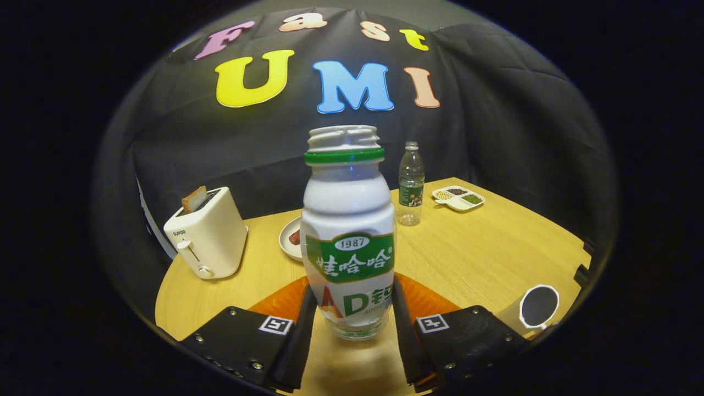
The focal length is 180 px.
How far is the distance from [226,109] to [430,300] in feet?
2.501

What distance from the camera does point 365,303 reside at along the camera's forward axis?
9.5 cm

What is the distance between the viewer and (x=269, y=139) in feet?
1.772

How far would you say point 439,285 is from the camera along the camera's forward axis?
0.767ft

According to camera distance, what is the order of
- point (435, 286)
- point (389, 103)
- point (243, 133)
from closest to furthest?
1. point (435, 286)
2. point (243, 133)
3. point (389, 103)

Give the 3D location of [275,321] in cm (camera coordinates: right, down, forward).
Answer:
(-4.2, 7.0, 6.1)

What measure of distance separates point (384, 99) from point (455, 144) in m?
0.510

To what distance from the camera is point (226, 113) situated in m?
0.424

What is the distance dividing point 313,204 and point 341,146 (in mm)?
34

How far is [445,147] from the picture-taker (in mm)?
830

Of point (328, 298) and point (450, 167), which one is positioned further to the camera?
point (450, 167)

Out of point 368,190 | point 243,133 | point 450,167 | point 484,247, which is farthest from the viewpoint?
point 450,167

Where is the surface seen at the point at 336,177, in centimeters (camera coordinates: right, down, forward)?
(-0.9, -1.2, 8.0)

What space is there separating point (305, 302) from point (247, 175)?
2.040 ft

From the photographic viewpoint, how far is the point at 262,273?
0.298m

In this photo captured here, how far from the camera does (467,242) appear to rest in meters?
0.322

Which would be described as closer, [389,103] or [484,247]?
[484,247]

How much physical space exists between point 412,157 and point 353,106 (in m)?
0.410

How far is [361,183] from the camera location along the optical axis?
3.23 inches

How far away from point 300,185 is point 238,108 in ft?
1.415

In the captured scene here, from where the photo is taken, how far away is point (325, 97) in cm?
54.8

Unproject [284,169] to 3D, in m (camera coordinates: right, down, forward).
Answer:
(-0.266, -0.132, 0.604)

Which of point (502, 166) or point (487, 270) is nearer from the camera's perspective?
point (487, 270)
